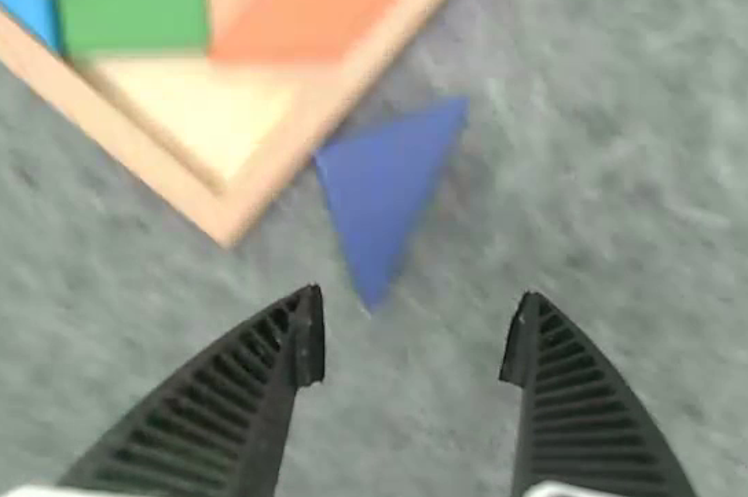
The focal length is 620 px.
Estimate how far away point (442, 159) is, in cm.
17.3
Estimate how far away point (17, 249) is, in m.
0.172
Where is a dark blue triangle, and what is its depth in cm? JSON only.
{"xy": [380, 175], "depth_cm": 17.0}
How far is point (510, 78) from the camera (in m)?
0.183
